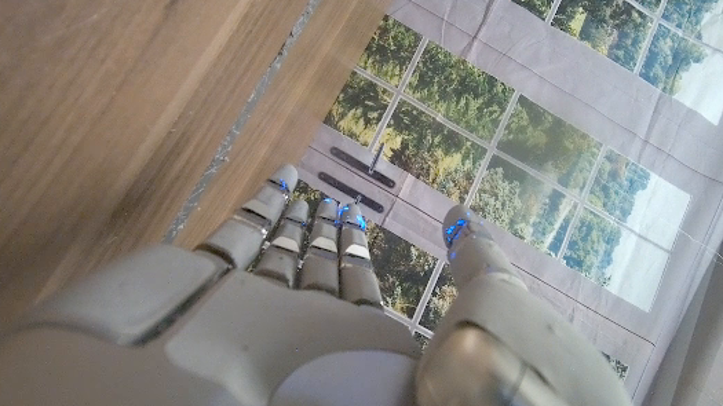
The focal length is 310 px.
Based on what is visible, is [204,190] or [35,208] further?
[204,190]

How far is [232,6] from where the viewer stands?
0.184 m

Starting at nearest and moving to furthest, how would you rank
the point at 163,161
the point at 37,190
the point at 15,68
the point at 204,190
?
the point at 15,68 → the point at 37,190 → the point at 163,161 → the point at 204,190

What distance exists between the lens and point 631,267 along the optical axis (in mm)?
548

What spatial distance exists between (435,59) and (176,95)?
493 mm

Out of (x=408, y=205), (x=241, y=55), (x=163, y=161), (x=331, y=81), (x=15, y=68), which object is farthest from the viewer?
(x=408, y=205)

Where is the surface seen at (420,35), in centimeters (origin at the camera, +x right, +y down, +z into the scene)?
(10.9, -28.1, 57.1)

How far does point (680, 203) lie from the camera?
22.26 inches

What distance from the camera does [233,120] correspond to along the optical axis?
0.249m

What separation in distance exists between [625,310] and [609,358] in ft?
0.283

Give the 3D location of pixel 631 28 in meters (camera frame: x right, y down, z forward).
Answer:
(0.526, -0.313, 0.599)

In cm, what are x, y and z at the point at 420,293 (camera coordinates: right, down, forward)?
(10.2, 14.4, 51.7)

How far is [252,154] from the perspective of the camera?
31.8 centimetres

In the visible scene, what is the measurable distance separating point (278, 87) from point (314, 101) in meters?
0.131

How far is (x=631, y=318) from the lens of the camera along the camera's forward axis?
0.537 meters

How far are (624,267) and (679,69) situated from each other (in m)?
0.379

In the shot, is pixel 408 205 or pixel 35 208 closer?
pixel 35 208

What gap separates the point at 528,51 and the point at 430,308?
476 mm

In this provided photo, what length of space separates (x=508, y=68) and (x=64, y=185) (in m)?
0.635

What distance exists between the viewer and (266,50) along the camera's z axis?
244mm

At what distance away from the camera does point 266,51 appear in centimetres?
24.4

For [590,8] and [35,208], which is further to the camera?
[590,8]

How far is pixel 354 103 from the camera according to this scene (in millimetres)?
546
